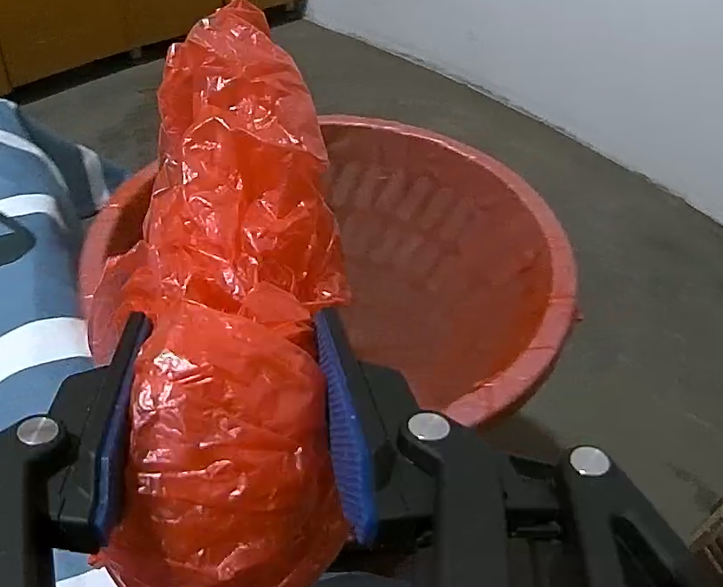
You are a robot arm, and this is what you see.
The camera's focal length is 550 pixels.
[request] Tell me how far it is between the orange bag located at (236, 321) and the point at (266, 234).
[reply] 26 mm
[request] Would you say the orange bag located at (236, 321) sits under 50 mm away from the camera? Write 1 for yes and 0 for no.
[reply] 0
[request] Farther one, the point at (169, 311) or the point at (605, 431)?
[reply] the point at (605, 431)
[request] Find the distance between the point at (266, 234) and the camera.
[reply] 118 mm
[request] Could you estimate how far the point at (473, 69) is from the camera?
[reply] 1479 mm
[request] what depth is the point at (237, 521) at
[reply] 83 mm
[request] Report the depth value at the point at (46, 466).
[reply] 67 mm
